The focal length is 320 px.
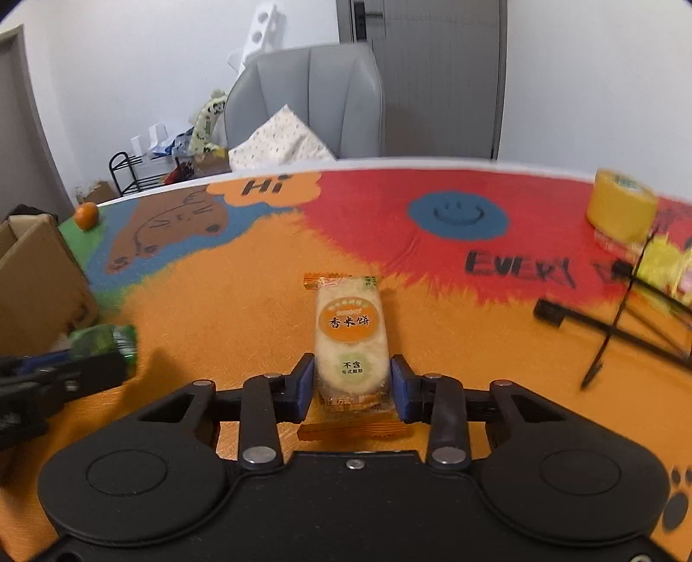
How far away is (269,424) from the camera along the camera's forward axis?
69 mm

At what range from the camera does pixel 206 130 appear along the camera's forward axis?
1.35m

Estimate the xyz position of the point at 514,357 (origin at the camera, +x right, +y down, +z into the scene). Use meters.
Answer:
(0.093, 0.042, 0.170)

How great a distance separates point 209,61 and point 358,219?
6.010 ft

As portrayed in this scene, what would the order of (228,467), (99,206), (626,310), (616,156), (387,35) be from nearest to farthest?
(228,467)
(626,310)
(99,206)
(616,156)
(387,35)

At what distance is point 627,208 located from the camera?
0.22 m

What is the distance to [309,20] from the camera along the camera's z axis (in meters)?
1.25

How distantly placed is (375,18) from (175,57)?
116.9 centimetres

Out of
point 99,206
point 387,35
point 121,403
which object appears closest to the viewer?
point 121,403

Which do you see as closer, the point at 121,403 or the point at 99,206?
the point at 121,403

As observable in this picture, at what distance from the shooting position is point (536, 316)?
18.5 cm

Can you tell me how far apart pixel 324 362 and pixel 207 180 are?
0.38 meters

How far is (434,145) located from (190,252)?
1746 mm

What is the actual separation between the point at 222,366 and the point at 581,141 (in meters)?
1.17

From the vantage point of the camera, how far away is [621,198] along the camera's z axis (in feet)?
0.73

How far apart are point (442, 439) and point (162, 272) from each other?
27.5cm

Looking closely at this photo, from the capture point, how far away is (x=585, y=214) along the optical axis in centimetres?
27.9

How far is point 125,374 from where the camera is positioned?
131 mm

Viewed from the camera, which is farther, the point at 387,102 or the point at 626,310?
the point at 387,102

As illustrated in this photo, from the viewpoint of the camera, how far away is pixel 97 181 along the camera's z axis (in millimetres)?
1871

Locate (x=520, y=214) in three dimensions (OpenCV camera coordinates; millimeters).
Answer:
(162, -69, 283)

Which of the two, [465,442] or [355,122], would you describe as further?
[355,122]

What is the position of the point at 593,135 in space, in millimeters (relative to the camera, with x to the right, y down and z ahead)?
(745, -468, 725)
